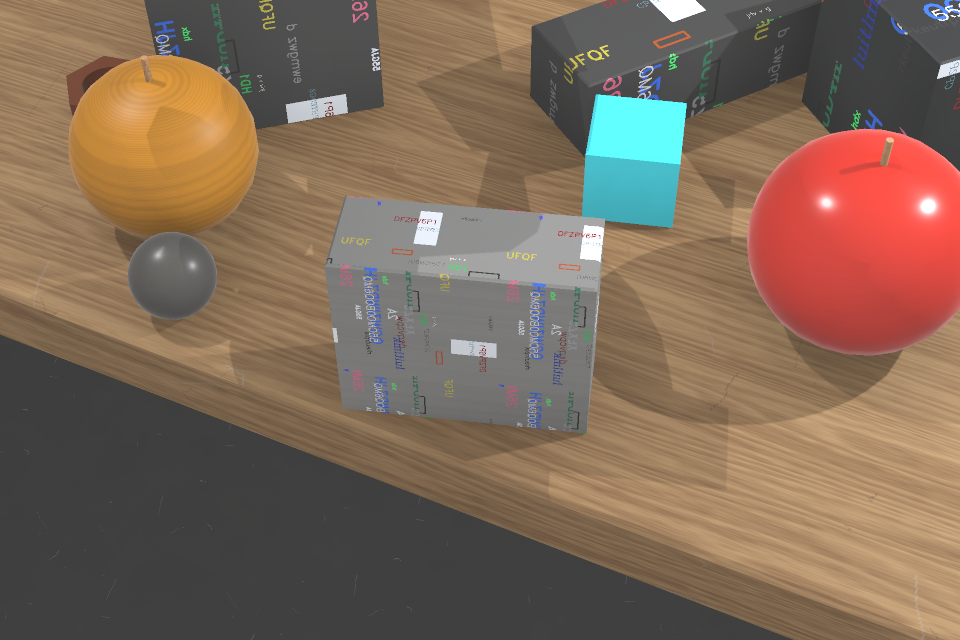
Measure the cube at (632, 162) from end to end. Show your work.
Real span ≈ 4.7 cm
Endpoints: (626, 222), (639, 99)
Span in the image = √((639 − 626)² + (222 − 99)²) = 124 px
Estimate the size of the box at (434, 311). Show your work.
Real span ≈ 8.4 cm
Endpoints: (329, 302), (596, 326)
Span in the image = √((596 − 329)² + (326 − 302)²) = 268 px
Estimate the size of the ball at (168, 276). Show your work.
Real span ≈ 3.0 cm
Endpoints: (128, 276), (216, 276)
Span in the image = 216 − 128 = 88 px
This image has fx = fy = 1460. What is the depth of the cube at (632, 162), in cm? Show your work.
Depth = focal length × real span ÷ span in the image = 1460 × 4.7 ÷ 124 = 55.3 cm
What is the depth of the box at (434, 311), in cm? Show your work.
Depth = focal length × real span ÷ span in the image = 1460 × 8.4 ÷ 268 = 45.8 cm
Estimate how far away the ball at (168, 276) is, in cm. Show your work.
Depth = focal length × real span ÷ span in the image = 1460 × 3.0 ÷ 88 = 49.8 cm
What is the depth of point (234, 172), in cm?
52.5
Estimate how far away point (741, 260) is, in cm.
54.4
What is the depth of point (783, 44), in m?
0.595
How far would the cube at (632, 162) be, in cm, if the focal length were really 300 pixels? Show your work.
Depth = focal length × real span ÷ span in the image = 300 × 4.7 ÷ 124 = 11.4 cm
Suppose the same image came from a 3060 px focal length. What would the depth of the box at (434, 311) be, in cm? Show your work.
Depth = focal length × real span ÷ span in the image = 3060 × 8.4 ÷ 268 = 95.9 cm
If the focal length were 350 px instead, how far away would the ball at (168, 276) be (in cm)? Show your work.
Depth = focal length × real span ÷ span in the image = 350 × 3.0 ÷ 88 = 11.9 cm
